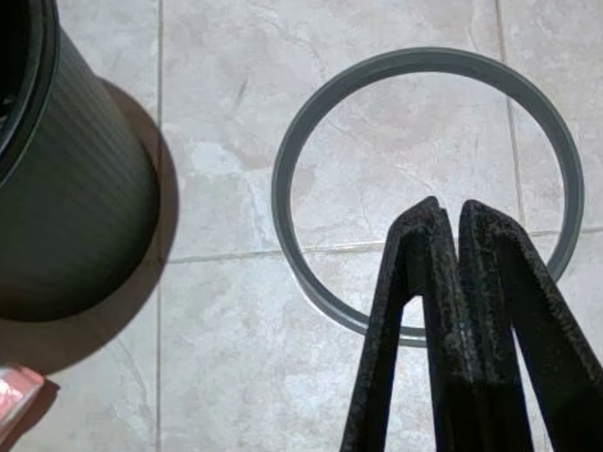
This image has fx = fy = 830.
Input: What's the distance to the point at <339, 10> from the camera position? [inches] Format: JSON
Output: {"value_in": 29.3}
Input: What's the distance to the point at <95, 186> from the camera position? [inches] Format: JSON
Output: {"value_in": 23.1}
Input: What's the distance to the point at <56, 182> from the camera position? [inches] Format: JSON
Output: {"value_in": 20.8}
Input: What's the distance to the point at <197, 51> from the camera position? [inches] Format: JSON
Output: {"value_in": 29.8}
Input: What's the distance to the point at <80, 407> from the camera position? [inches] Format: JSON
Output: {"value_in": 27.0}
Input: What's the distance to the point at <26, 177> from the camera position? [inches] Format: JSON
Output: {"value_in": 19.2}
